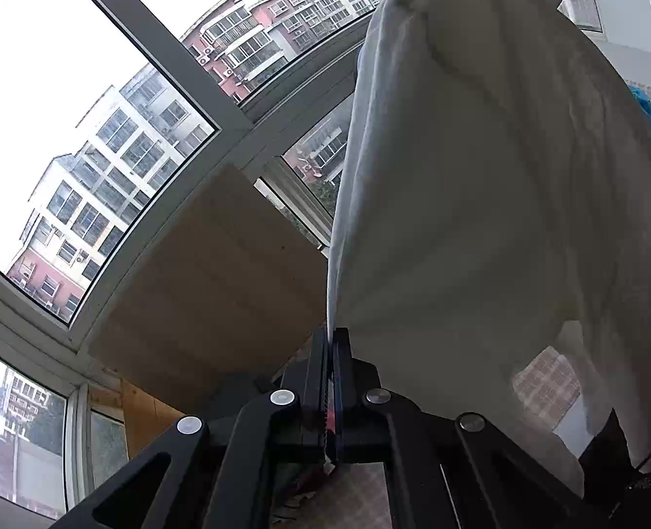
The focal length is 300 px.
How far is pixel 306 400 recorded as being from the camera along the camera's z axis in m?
0.080

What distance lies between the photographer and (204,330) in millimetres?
672

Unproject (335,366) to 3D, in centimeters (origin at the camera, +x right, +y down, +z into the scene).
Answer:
(0.3, 3.4, 9.6)

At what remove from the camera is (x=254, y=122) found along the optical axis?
2.055 feet

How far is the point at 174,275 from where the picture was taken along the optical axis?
60.8 centimetres

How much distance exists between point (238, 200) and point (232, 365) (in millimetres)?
419

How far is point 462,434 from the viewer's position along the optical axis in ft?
0.200

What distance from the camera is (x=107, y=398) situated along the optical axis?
1.816 feet

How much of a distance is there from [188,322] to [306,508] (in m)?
0.498

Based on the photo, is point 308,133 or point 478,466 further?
point 308,133

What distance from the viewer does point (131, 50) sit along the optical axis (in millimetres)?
414

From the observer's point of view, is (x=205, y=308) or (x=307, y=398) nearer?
(x=307, y=398)

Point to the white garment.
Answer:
(506,200)

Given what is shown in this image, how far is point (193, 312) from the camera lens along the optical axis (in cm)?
65.0

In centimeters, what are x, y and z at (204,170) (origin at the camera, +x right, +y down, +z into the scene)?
(-26.1, -20.0, 58.7)

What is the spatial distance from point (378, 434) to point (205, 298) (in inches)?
25.67

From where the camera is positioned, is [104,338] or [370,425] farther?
[104,338]

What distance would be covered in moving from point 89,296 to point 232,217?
409 mm
